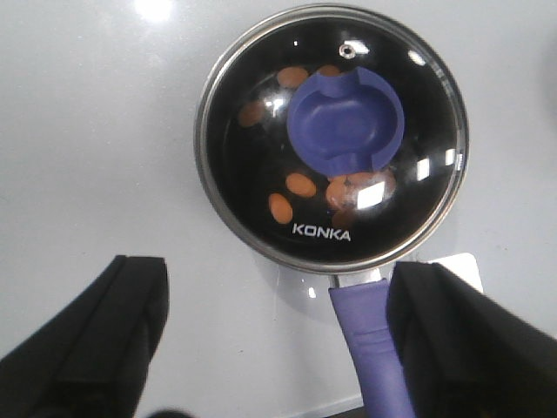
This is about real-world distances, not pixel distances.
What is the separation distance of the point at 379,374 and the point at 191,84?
25.9 cm

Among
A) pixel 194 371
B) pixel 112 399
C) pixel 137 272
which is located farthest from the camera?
pixel 194 371

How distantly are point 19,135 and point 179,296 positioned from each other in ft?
0.605

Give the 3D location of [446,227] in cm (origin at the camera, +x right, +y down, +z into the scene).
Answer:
(14.0, 3.2, 36.0)

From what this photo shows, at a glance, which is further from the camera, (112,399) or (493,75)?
(493,75)

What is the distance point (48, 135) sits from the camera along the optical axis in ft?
1.151

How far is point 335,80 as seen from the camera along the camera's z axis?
0.224 m

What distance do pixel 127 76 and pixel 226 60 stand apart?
0.130 m

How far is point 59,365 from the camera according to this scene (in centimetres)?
7.0

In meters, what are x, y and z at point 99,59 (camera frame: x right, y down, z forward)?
(-0.148, -0.107, 0.355)

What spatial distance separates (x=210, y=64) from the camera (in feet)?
1.177

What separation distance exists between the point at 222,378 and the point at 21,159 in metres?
0.240

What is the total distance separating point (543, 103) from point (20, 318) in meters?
0.468

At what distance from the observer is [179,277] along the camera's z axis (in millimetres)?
350

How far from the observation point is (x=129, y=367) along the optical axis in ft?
0.252

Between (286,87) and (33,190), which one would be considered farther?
(33,190)

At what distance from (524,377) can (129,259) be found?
0.083 metres

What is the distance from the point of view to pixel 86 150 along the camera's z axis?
1.154 feet

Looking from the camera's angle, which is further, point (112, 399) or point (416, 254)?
point (416, 254)

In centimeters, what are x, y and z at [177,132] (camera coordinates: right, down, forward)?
(-8.5, -4.7, 35.6)

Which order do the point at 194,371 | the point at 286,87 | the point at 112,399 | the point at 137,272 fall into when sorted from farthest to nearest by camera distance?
the point at 194,371
the point at 286,87
the point at 137,272
the point at 112,399

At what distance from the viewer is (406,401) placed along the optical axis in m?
0.253

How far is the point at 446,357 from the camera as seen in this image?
77 millimetres
